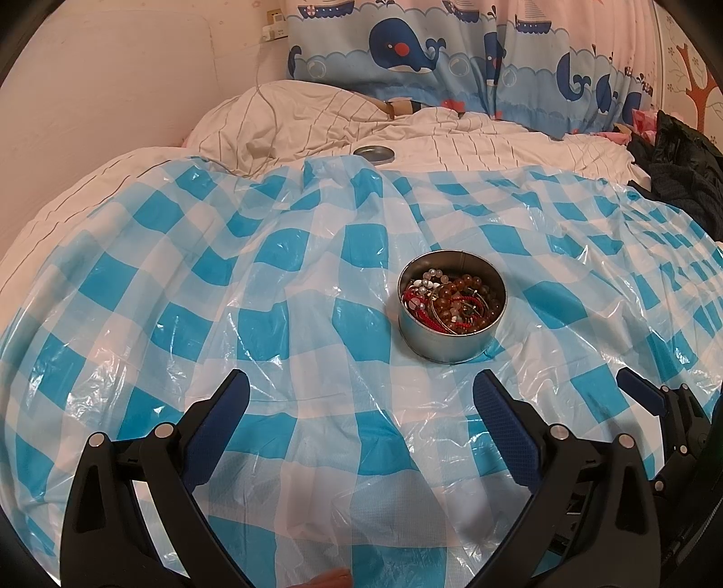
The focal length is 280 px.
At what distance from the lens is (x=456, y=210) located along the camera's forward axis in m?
0.39

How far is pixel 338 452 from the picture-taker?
0.18 meters

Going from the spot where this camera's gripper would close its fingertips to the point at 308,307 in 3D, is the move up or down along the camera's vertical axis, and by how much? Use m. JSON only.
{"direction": "up", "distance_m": 0.023}

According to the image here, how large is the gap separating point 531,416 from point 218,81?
1.27 m

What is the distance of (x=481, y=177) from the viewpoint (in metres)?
0.51

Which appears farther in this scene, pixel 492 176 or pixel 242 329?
pixel 492 176

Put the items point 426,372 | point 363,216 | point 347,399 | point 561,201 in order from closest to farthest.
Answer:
point 347,399 → point 426,372 → point 363,216 → point 561,201

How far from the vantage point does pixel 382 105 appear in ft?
2.69

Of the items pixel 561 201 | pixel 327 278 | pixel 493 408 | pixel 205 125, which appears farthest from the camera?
pixel 205 125

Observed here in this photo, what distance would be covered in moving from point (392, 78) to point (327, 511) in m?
1.15

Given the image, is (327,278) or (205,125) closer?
(327,278)

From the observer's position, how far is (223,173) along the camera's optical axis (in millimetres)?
400

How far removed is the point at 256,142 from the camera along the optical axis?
0.60 m

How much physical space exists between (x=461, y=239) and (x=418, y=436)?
22.9cm

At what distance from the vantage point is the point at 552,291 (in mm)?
235

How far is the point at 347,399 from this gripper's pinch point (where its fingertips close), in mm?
84

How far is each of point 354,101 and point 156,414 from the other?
3.332 ft

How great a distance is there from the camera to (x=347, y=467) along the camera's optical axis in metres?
0.16

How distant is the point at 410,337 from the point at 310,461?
0.13 metres

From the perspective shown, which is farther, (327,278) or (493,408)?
(327,278)

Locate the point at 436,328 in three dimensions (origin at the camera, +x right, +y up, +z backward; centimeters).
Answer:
(6.4, -2.8, -22.6)

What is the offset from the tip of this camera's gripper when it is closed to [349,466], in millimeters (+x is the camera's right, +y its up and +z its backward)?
(-7, -83, -35)

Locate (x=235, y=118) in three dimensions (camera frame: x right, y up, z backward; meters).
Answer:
(-0.327, 0.463, -0.574)

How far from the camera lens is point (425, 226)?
1.185 ft

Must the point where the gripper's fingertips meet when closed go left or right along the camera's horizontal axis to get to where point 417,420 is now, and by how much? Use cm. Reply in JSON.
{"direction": "right", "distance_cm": 4.5}

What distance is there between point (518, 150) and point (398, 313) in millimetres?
675

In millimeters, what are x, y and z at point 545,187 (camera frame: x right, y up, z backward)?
(361, 208, -424)
